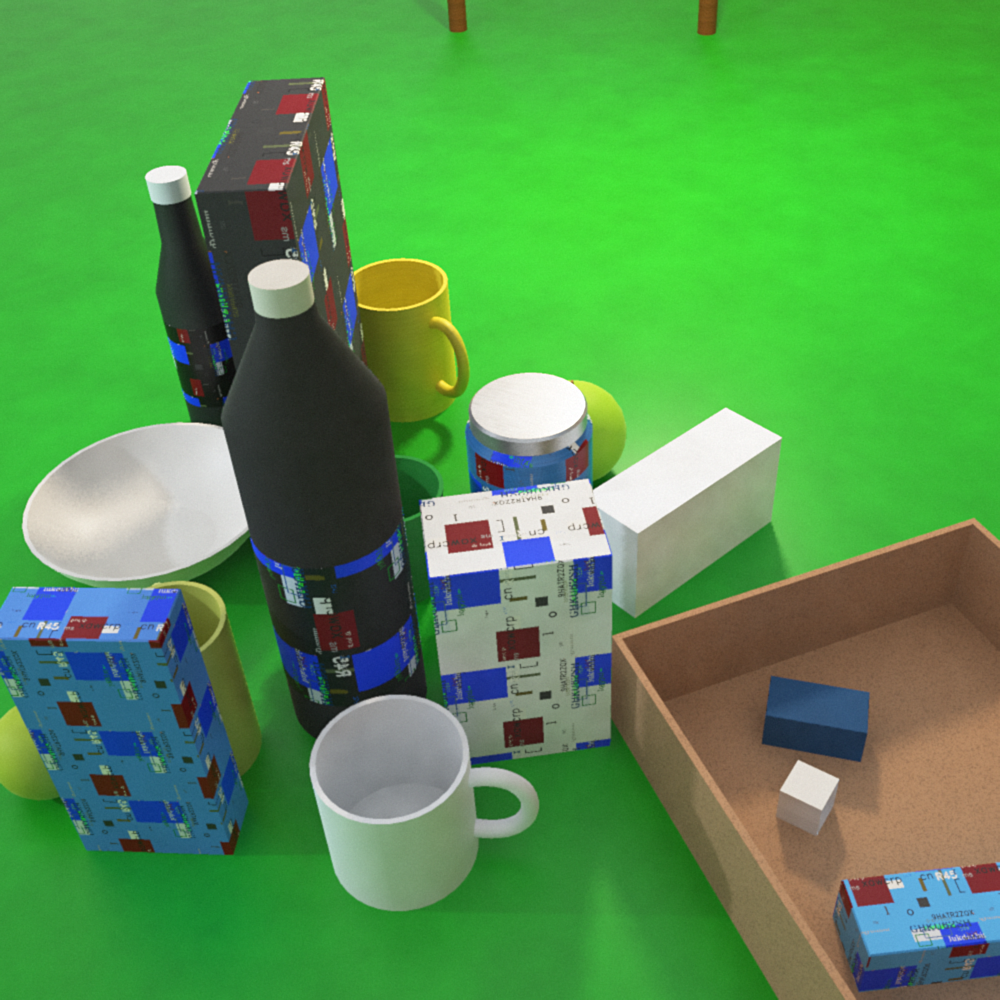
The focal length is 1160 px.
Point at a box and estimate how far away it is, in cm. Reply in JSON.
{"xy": [522, 617], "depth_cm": 63.9}
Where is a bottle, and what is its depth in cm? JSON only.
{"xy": [190, 299], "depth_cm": 89.7}
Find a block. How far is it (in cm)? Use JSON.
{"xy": [816, 718], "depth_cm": 69.1}
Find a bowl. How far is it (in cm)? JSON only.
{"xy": [139, 508], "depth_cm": 91.9}
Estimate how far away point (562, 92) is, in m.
1.570
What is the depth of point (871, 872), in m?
0.642
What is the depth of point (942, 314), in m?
1.087
